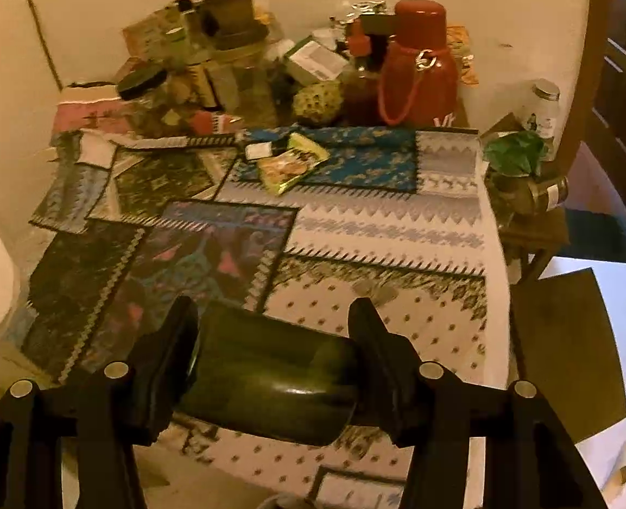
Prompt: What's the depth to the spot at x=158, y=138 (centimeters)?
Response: 46.7 cm

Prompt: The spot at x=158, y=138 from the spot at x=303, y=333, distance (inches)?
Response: 19.0 in

